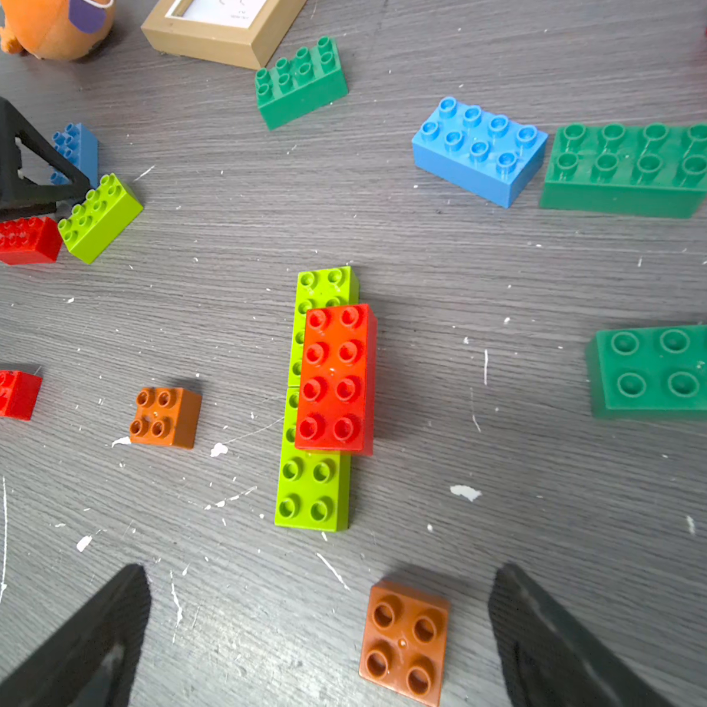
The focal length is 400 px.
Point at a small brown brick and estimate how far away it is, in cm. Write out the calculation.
Position in the image: (403, 640)
Edge pixels: (364, 638), (445, 649)
Size in pixels = √((445 - 364)² + (649 - 638)²) = 82 px
Physical size ≈ 3.2 cm
Distance from the camera = focal length · physical size / size in pixels = 400 · 3.2 / 82 = 15.6 cm
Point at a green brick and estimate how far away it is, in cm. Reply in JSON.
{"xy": [628, 171], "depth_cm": 18.0}
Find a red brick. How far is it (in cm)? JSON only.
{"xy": [336, 379], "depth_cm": 18.1}
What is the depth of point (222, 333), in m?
0.26
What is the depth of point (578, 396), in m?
0.18
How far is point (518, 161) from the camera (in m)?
0.20
